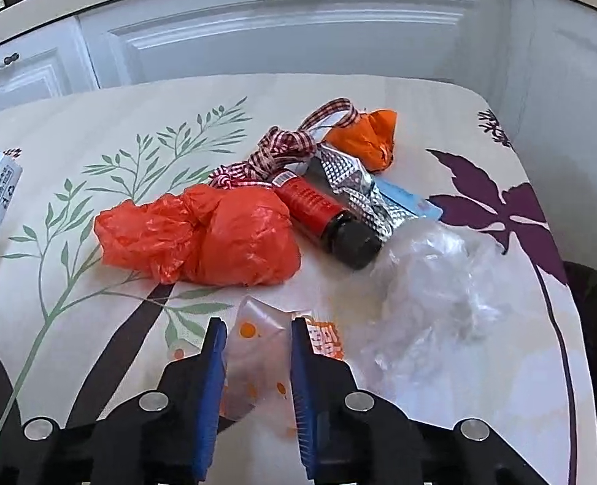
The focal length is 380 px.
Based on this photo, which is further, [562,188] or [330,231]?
[562,188]

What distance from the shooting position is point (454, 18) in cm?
57.2

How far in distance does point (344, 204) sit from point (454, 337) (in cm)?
9.5

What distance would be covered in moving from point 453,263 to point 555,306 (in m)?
0.077

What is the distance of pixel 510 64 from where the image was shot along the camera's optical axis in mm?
622

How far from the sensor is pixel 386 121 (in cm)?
22.5

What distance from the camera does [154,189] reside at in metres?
0.249

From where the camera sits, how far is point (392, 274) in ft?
0.466

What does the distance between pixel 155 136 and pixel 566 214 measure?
0.647 meters

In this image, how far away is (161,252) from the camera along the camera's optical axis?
0.160 metres

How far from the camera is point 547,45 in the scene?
0.491 m

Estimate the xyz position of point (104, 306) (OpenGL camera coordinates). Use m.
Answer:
(-0.099, -0.033, -0.174)

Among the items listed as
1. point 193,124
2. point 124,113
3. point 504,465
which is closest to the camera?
point 504,465

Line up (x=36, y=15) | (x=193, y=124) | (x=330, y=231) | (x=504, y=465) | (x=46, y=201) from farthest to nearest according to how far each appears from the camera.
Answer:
(x=36, y=15), (x=193, y=124), (x=46, y=201), (x=330, y=231), (x=504, y=465)

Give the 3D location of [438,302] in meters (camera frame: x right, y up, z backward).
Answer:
(0.052, -0.022, -0.133)

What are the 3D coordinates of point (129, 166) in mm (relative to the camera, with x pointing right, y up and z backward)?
(-134, 61, -275)

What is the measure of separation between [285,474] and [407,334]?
68 millimetres

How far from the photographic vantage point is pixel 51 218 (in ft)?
0.764

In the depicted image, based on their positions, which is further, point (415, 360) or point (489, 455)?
point (415, 360)

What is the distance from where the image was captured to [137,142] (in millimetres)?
306

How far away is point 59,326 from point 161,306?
5.8 centimetres

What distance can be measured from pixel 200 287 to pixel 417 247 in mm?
104

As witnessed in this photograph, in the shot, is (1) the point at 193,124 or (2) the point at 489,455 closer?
(2) the point at 489,455
